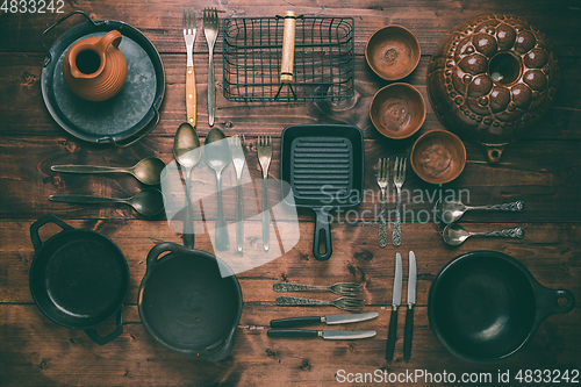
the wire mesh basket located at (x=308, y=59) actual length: 0.214 meters
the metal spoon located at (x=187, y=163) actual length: 0.202 meters
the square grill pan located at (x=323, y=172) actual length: 0.223 meters
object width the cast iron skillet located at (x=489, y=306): 0.177 meters
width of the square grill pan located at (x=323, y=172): 0.136 meters
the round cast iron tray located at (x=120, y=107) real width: 0.196 meters
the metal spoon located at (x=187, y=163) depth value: 0.639 meters
